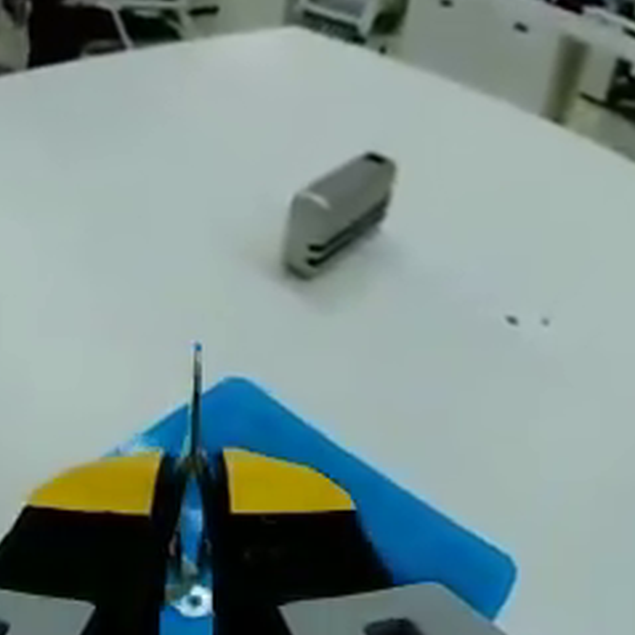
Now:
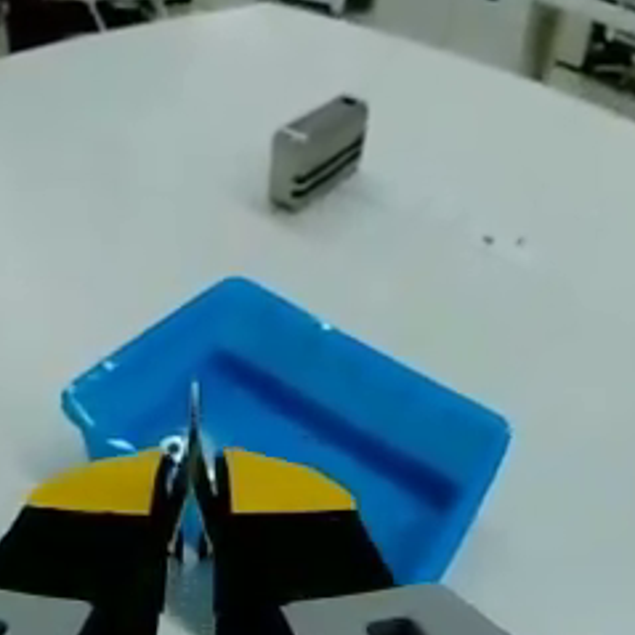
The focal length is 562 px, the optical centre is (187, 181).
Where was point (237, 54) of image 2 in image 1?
[261, 85]
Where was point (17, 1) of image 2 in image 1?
[39, 5]
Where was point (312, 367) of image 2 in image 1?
hidden
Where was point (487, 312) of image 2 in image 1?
[504, 402]
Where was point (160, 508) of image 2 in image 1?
on the gripper
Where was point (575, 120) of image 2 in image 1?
[604, 176]
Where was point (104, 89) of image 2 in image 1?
[119, 118]
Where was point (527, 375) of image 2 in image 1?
[538, 476]
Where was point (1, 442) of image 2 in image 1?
out of view
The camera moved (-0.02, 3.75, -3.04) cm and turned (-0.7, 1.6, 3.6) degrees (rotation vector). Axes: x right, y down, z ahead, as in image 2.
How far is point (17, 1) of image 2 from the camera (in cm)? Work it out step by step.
Same point in image 1: (39, 5)
Lens distortion: too large to triangulate
Estimated depth ≈ 233.6 cm
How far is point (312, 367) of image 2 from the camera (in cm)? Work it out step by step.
Same point in image 1: hidden, so can't triangulate
Estimated depth ≈ 27.1 cm
